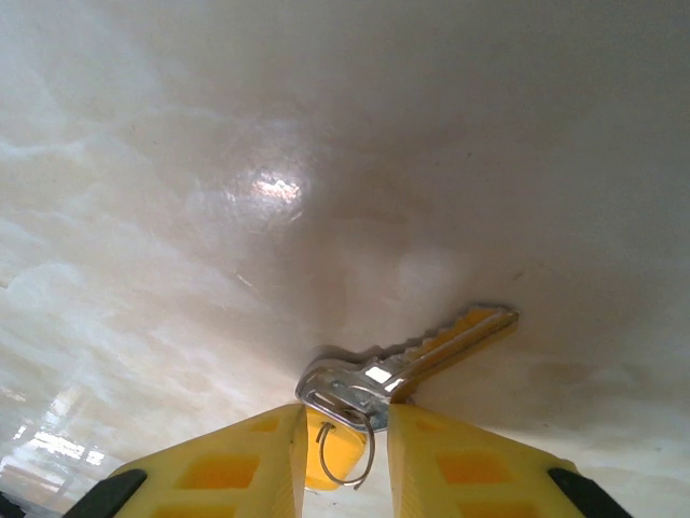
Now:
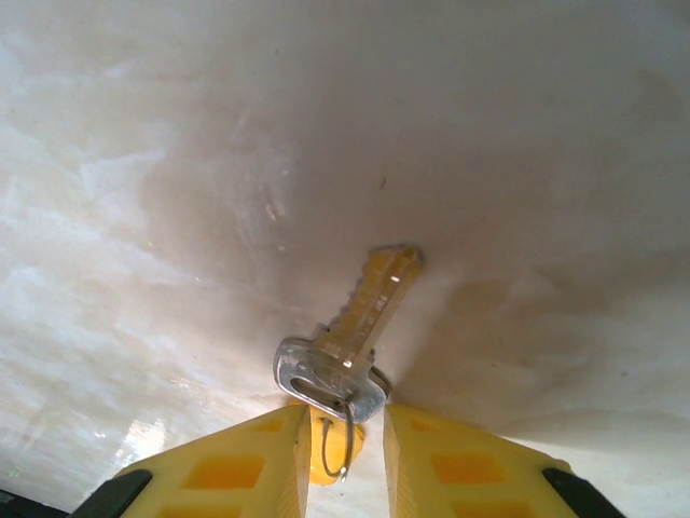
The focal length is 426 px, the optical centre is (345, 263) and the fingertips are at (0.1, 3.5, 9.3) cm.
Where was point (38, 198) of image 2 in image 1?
[118, 207]
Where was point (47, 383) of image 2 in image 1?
[41, 372]
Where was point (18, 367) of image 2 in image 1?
[11, 354]
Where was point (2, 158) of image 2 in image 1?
[93, 164]
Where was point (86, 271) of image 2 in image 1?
[142, 281]
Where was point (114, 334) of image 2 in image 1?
[146, 339]
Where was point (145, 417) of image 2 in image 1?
[145, 416]
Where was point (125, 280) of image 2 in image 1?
[187, 297]
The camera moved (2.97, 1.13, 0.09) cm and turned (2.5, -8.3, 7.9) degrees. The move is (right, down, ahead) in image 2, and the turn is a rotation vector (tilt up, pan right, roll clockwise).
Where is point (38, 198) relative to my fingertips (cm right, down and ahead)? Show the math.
Match in image 1: (118, 207)
Lens distortion: small
With the camera's turn undone = (118, 207) rotated by (-2.5, 8.3, -7.9) degrees = (189, 254)
Parallax in x = 189 - 38 = 151 px
Pixels from centre = 189 - 345 = -156 px
Depth = (focal length * move right - pixels from centre * move ahead) / parallax = (426 * 2.97 - (-156) * 0.09) / 151 = (1265.22 - (-14.04)) / 151 = 1279.26 / 151 = 8.5 cm
Right of the camera = (x - centre x) * depth / focal length = (38 - 345) * 8.5 / 426 = -6.1 cm
Down from the camera = (y - centre y) * depth / focal length = (198 - 263) * 8.5 / 426 = -1.3 cm
From the fingertips = (right, down, depth) - fingertips = (-6.1, -1.3, 8.5) - (0.1, 3.5, 9.3) = (-6.2, -4.8, -0.8) cm
Between the fingers? no
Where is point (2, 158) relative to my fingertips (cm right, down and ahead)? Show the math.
Match in image 1: (93, 164)
Lens distortion: small
With the camera's turn undone = (93, 164) rotated by (-2.5, 8.3, -7.9) degrees = (163, 218)
Parallax in x = 163 - 2 = 161 px
Pixels from centre = 163 - 345 = -182 px
Depth = (focal length * move right - pixels from centre * move ahead) / parallax = (426 * 2.97 - (-182) * 0.09) / 161 = (1265.22 - (-16.38)) / 161 = 1281.6 / 161 = 8.0 cm
Right of the camera = (x - centre x) * depth / focal length = (2 - 345) * 8.0 / 426 = -6.4 cm
Down from the camera = (y - centre y) * depth / focal length = (158 - 263) * 8.0 / 426 = -2.0 cm
From the fingertips = (right, down, depth) - fingertips = (-6.4, -2.0, 8.0) - (0.1, 3.5, 9.3) = (-6.5, -5.5, -1.3) cm
Between the fingers? no
